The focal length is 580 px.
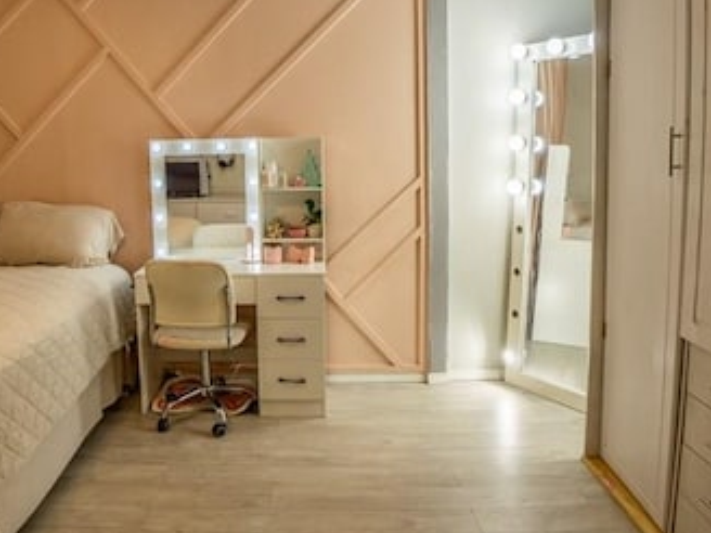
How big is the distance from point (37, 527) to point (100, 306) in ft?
3.08

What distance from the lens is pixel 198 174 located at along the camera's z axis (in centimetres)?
308

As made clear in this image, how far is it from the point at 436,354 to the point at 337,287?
2.17 ft

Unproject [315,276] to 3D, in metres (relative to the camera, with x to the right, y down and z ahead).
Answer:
(-0.21, 0.04, 2.79)

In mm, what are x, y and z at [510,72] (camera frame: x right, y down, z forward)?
(821, -1066, 3149)

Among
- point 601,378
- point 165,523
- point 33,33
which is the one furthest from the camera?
point 33,33

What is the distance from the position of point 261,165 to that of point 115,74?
96 cm

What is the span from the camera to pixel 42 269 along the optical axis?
276 cm

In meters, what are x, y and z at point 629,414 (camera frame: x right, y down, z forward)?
(0.99, 0.53, 2.30)

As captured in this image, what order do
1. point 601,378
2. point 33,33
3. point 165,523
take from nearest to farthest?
point 165,523
point 601,378
point 33,33

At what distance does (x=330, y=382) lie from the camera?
3330mm

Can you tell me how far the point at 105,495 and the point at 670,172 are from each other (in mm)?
2304

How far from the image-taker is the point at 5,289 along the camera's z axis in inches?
95.6

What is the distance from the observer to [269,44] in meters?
3.02

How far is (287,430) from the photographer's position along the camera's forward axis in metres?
2.78

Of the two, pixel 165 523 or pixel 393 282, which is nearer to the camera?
pixel 165 523

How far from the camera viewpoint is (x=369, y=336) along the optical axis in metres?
3.32

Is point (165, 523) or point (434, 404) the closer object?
point (165, 523)

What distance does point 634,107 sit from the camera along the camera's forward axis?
2111 millimetres

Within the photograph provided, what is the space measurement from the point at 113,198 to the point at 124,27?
0.95 m

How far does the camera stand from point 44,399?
76.6 inches

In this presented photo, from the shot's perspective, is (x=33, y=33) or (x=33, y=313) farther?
(x=33, y=33)

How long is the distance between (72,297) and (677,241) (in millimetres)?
2305
